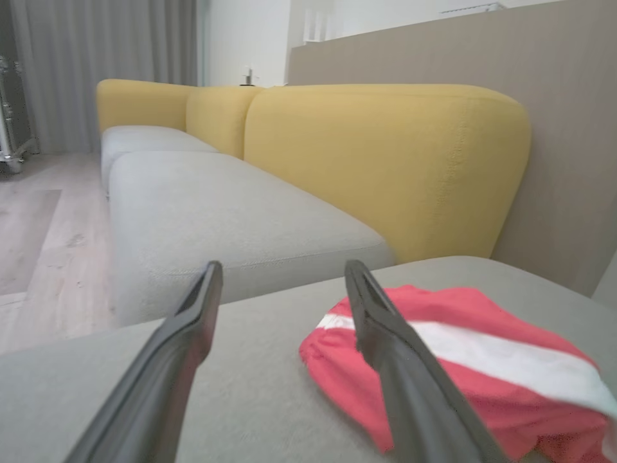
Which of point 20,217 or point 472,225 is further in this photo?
point 20,217

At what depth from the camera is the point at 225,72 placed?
2.483 metres

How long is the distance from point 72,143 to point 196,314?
3.518 m

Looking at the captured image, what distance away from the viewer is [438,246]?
2.460 feet

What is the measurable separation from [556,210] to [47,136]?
3539 millimetres

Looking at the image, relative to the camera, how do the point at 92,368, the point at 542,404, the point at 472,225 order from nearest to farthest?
the point at 542,404
the point at 92,368
the point at 472,225

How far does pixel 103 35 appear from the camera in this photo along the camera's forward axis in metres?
2.617

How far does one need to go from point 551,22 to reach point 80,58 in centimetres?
329.3

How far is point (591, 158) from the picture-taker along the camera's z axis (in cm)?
72.2

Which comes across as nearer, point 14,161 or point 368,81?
point 368,81

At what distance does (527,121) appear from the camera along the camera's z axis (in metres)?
0.777

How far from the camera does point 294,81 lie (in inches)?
67.42

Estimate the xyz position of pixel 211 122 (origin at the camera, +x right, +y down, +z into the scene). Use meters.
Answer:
(-0.577, -0.651, 1.859)

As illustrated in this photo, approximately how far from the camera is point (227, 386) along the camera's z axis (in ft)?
0.782

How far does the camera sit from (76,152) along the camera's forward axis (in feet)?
8.830

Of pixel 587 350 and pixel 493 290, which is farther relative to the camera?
pixel 493 290

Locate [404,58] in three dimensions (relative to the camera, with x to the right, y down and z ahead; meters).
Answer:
(0.327, -0.592, 1.118)

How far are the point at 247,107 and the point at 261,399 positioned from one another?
151.1cm

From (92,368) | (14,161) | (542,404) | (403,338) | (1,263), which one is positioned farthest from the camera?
(14,161)

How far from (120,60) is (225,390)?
3442 millimetres

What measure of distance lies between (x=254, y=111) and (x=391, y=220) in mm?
932

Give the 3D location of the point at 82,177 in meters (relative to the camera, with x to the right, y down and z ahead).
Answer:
(-1.553, -0.378, 2.034)

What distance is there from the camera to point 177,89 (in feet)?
7.783
